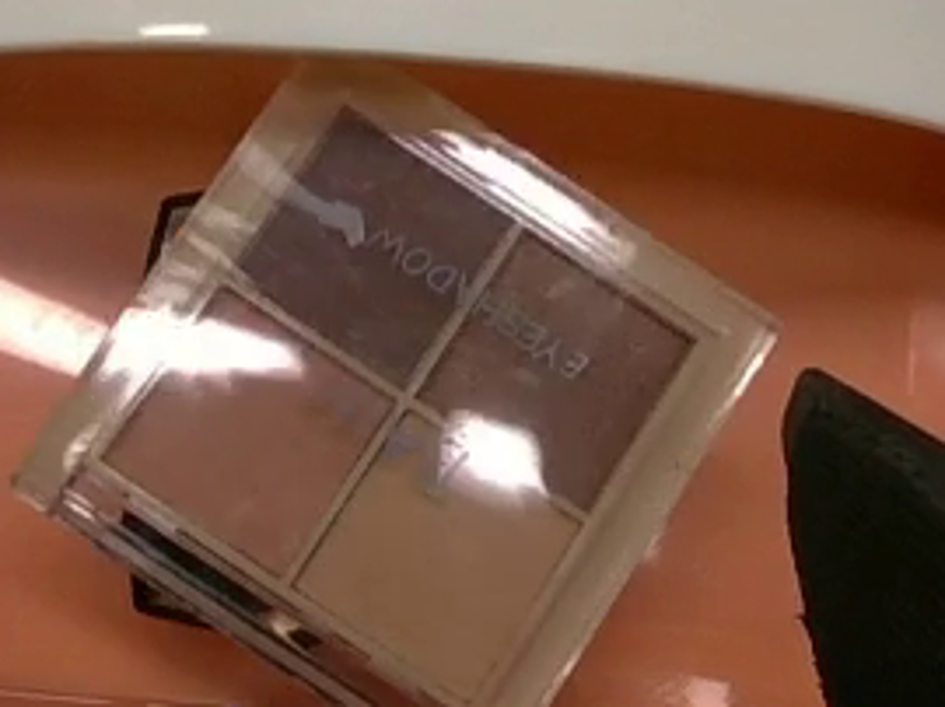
1. Exceeds 1 in in width: the square compact?
Yes.
2. So how far away from us is the square compact in this picture? Report lengths in inches.
6.5
